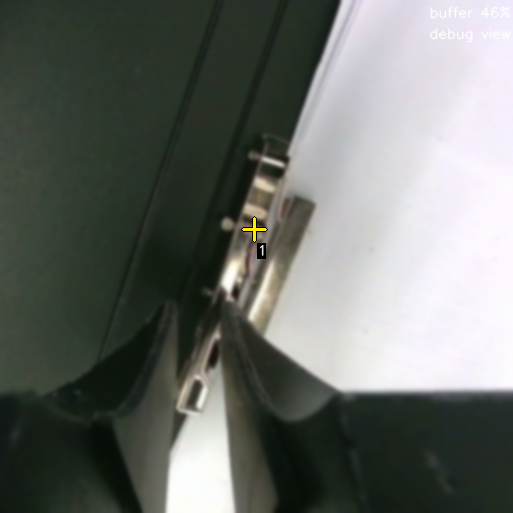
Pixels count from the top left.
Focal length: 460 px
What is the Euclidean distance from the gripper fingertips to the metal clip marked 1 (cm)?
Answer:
approx. 3.5 centimeters
